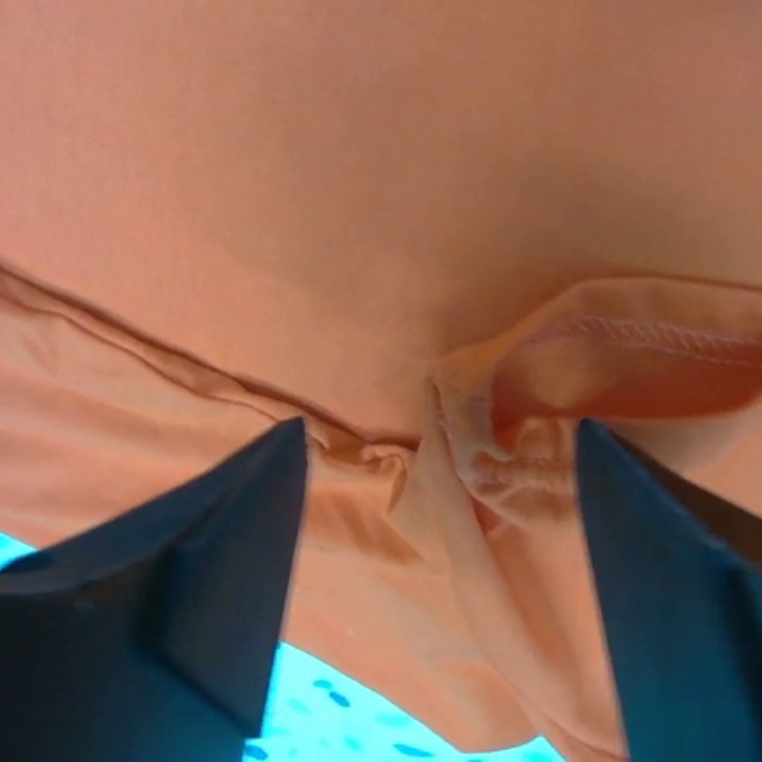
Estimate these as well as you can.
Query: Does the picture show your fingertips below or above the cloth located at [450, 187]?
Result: below
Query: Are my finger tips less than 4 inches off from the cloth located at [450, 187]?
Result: yes
